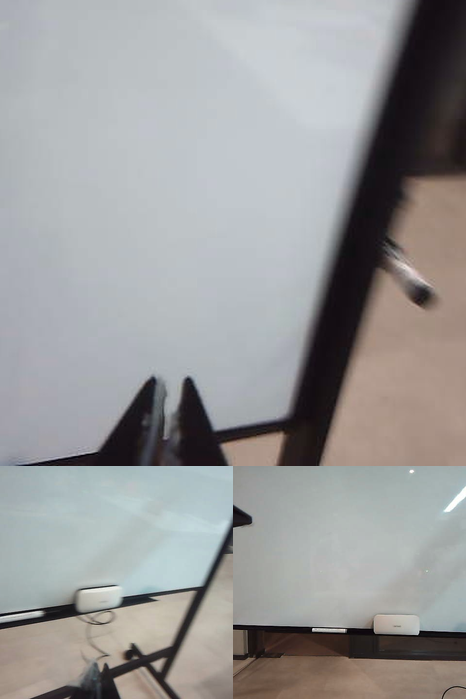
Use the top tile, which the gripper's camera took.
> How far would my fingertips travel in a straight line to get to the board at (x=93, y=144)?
0.243 metres
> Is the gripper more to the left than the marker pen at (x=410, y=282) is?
Yep
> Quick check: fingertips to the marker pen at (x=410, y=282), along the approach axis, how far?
0.240 metres
